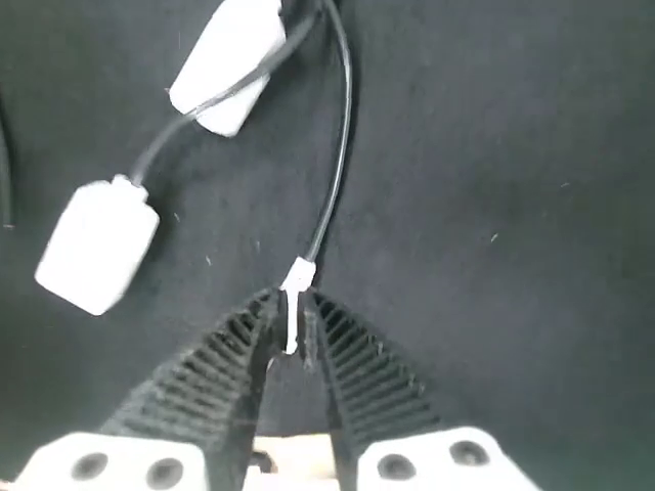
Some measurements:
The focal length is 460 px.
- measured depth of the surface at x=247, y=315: 0.115 m
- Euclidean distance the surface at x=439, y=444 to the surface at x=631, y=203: 0.172 m
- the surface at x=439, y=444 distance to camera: 0.076 m
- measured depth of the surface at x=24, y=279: 0.209 m
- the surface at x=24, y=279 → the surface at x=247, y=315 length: 0.148 m
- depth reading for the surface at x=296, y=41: 0.182 m
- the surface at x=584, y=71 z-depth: 0.189 m
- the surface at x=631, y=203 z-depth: 0.198 m
